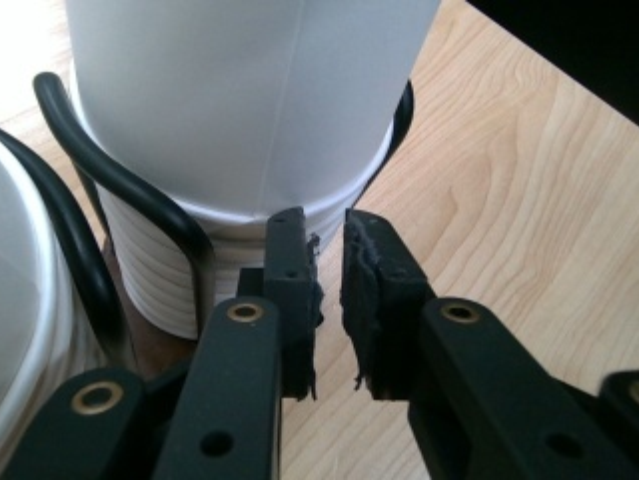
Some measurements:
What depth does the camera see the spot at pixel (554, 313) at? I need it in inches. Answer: 10.7 inches
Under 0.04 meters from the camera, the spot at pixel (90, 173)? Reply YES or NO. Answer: NO
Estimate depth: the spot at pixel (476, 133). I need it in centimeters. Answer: 33.1 centimeters
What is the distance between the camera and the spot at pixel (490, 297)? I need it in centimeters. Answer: 26.5 centimeters
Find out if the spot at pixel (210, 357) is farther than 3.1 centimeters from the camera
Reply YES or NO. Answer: YES
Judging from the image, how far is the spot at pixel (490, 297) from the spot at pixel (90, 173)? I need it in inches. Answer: 9.2 inches
